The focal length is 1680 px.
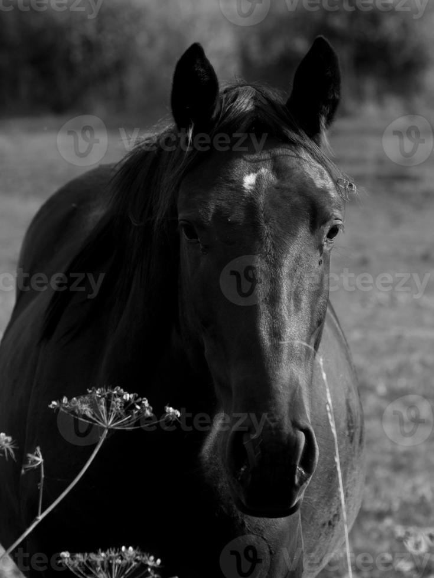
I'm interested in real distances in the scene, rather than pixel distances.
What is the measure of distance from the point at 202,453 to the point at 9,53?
42878mm

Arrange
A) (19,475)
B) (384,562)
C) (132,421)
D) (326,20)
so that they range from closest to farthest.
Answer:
(132,421), (19,475), (384,562), (326,20)

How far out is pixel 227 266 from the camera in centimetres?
436

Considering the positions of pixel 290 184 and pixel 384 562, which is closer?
pixel 290 184

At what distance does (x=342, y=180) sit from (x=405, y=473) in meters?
7.37

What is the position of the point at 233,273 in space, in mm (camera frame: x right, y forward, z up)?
(42, 4312, 40)

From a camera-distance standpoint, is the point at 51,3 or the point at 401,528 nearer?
the point at 401,528

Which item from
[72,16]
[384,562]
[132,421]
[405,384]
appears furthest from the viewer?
[72,16]

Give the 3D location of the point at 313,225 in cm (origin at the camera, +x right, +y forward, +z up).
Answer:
(26, 453, 17)

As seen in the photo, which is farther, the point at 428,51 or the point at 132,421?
the point at 428,51

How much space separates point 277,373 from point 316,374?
2096mm

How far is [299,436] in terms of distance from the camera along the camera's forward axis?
395 centimetres

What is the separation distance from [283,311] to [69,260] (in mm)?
3068

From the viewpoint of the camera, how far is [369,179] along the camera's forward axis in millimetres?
34062

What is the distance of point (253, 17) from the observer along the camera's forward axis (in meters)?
43.0

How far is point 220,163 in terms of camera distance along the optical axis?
4.76 metres

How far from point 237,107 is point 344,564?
4835 millimetres

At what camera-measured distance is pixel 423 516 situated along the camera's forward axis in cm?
1048

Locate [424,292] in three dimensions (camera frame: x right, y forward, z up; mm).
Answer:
(2818, 22844, -52)

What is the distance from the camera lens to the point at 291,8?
35594mm

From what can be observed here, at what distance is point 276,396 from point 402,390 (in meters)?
11.3

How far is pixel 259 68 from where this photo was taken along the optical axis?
137 feet

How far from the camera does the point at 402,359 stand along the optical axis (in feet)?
56.2
